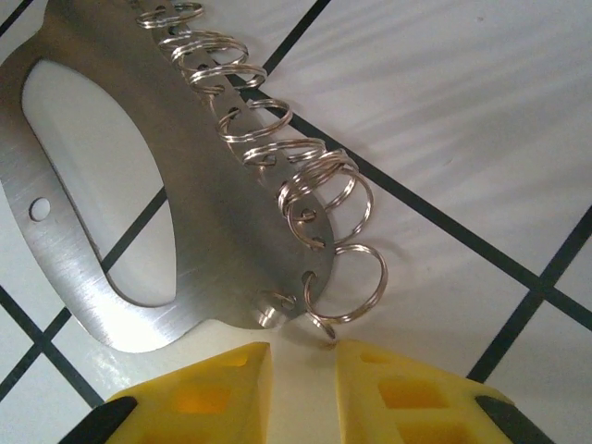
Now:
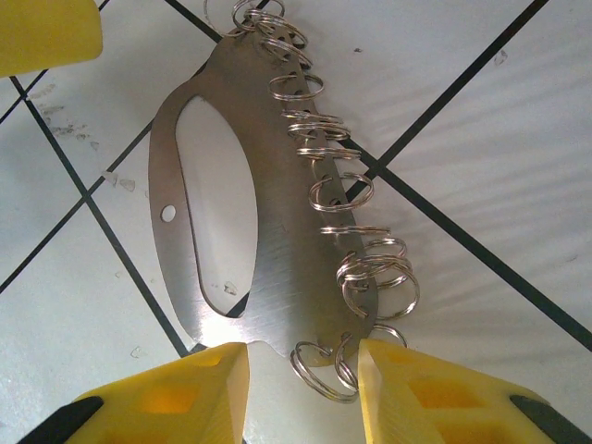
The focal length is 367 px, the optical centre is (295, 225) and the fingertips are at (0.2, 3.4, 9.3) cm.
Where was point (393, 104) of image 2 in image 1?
[266, 16]
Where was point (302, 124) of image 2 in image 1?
[186, 45]
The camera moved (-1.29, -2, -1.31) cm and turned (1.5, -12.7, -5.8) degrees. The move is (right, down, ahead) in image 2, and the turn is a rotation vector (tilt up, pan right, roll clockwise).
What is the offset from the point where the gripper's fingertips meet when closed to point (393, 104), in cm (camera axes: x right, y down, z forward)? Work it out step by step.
In image 1: (266, 16)
Lens distortion: small
With the camera's turn undone = (266, 16) rotated by (-1.5, 12.7, 5.8) degrees = (368, 28)
Parallax in y = 28 - 104 = -76 px
Pixels from centre = 28 - 225 = -197 px
Depth = (focal length * move down - pixels from centre * move ahead) / parallax = (367 * (-2) - (-197) * (-1.31)) / (-76) = (-734 - 258.07) / (-76) = -992.07 / (-76) = 13.1 cm
Right of the camera = (x - centre x) * depth / focal length = (393 - 295) * 13.1 / 367 = 3.5 cm
Down from the camera = (y - centre y) * depth / focal length = (104 - 225) * 13.1 / 367 = -4.3 cm
Offset = (right, down, depth) - fingertips = (3.5, -4.3, 13.1) - (0.2, 3.4, 9.3) = (3.3, -7.7, 3.8) cm
Between the fingers? no
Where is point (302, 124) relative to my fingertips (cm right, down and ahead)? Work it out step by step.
In image 1: (186, 45)
Lens distortion: small
With the camera's turn undone = (186, 45) rotated by (-1.5, 12.7, 5.8) degrees = (288, 57)
Parallax in y = 57 - 124 = -67 px
Pixels from centre = 57 - 225 = -168 px
Depth = (focal length * move down - pixels from centre * move ahead) / parallax = (367 * (-2) - (-168) * (-1.31)) / (-67) = (-734 - 220.08) / (-67) = -954.08 / (-67) = 14.2 cm
Right of the camera = (x - centre x) * depth / focal length = (302 - 295) * 14.2 / 367 = 0.3 cm
Down from the camera = (y - centre y) * depth / focal length = (124 - 225) * 14.2 / 367 = -3.9 cm
Offset = (right, down, depth) - fingertips = (0.3, -3.9, 14.2) - (0.2, 3.4, 9.3) = (0.1, -7.3, 4.9) cm
Between the fingers? no
